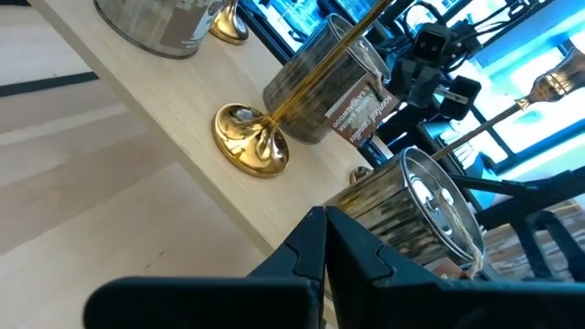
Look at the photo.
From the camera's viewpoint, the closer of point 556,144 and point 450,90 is point 450,90.
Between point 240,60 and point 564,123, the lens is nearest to point 240,60.
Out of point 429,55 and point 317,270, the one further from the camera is point 429,55.
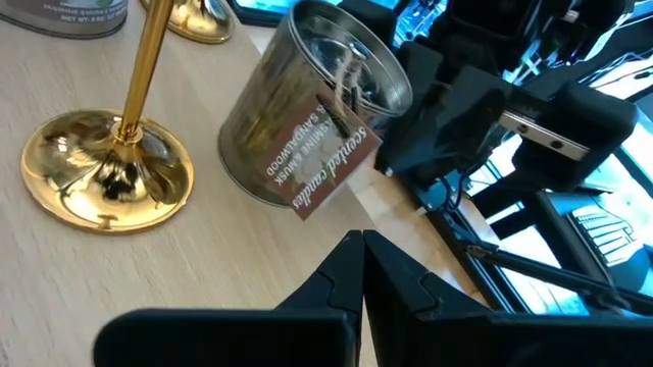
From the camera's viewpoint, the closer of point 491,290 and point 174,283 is point 174,283.
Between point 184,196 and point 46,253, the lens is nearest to point 46,253.
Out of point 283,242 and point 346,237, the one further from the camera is point 283,242.
